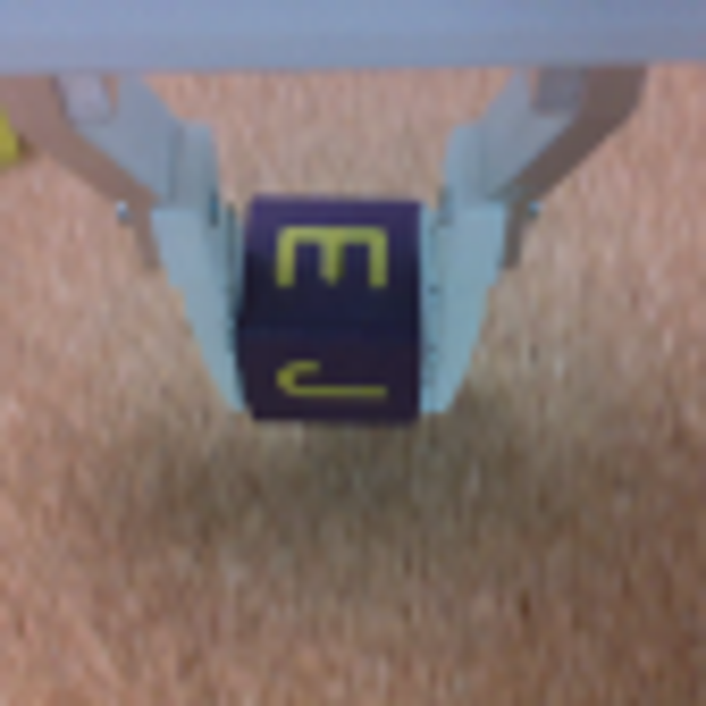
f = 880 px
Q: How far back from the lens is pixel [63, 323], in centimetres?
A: The depth is 25 centimetres.
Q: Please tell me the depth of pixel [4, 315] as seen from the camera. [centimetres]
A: Around 25 centimetres.
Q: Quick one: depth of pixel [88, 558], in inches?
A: It's roughly 8 inches from the lens.
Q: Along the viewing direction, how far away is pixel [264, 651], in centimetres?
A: 20 centimetres or so.
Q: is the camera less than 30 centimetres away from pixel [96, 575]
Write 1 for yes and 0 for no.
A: 1
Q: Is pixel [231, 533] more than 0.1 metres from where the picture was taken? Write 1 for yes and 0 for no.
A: 1
